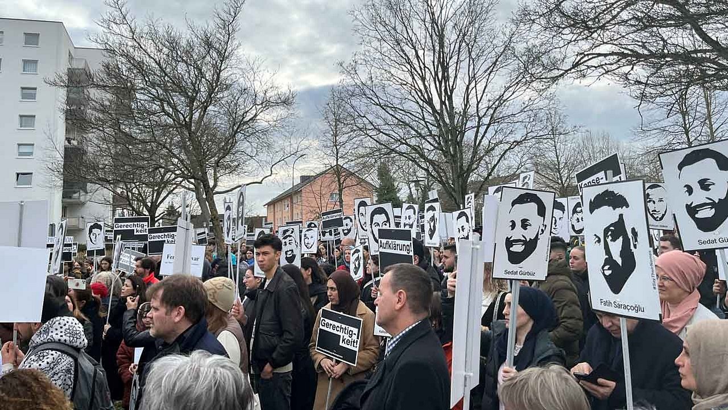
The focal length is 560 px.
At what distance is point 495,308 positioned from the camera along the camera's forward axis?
16.9 ft

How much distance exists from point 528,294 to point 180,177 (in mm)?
20106

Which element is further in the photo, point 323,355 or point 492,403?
point 323,355

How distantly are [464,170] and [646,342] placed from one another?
23.6m

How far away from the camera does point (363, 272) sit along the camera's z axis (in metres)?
9.62

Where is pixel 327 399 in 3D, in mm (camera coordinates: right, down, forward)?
(-322, 1733, 4996)

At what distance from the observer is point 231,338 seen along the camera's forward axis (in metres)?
4.51

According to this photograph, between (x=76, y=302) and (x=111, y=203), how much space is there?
2693 centimetres

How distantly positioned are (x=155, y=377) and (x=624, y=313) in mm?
2590

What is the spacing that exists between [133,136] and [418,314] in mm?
20967

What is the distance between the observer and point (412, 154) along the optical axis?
27.8 meters

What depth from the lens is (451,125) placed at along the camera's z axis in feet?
89.6

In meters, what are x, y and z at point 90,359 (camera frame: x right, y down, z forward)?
(-1.84, 1.04, 3.78)

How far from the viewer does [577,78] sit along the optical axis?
10641 mm

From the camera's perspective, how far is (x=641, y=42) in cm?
961

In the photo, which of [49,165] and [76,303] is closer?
[76,303]

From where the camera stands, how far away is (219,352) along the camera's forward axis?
3.62 meters

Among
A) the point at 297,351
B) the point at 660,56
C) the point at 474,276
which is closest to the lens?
the point at 474,276

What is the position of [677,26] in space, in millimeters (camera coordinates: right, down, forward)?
(4978, -2839, 8914)

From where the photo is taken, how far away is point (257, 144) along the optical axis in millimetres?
23453

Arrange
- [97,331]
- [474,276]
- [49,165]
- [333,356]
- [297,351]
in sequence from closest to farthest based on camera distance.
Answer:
1. [474,276]
2. [333,356]
3. [297,351]
4. [97,331]
5. [49,165]

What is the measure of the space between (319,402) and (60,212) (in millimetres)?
50532
